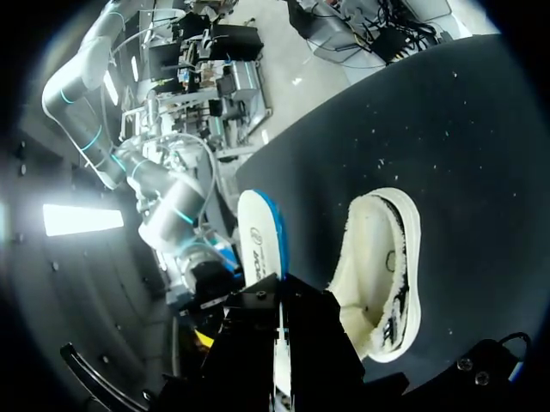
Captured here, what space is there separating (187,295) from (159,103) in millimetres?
1847

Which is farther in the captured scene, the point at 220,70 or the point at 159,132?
the point at 220,70

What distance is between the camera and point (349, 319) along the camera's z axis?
185mm

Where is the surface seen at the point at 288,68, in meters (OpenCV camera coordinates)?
(0.069, -1.218, 1.198)

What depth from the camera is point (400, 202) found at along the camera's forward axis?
15.1 centimetres

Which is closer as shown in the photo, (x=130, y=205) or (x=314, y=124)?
(x=314, y=124)

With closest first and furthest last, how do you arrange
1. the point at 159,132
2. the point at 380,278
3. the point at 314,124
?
the point at 380,278 < the point at 314,124 < the point at 159,132

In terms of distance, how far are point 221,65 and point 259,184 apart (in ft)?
6.814

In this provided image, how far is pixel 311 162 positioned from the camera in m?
0.289

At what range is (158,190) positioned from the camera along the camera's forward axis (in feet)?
1.056

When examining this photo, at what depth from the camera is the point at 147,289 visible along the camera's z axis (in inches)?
145.36

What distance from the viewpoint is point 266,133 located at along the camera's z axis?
5.843 feet

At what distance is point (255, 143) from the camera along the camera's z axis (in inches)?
80.78

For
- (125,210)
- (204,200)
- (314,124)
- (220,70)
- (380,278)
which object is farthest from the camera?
(125,210)

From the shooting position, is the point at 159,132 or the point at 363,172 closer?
the point at 363,172

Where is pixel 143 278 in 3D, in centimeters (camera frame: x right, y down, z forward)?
(-380.8, 189.2, 376.0)

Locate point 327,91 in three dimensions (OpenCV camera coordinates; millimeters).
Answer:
(312, -784, 976)

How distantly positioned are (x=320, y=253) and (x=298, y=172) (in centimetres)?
15.7

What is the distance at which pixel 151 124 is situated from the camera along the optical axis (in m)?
1.192

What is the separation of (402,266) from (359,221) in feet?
0.233

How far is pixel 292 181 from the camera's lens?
1.150 ft

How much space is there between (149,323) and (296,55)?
5515 millimetres

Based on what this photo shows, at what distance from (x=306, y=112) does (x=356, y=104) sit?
1.210 metres
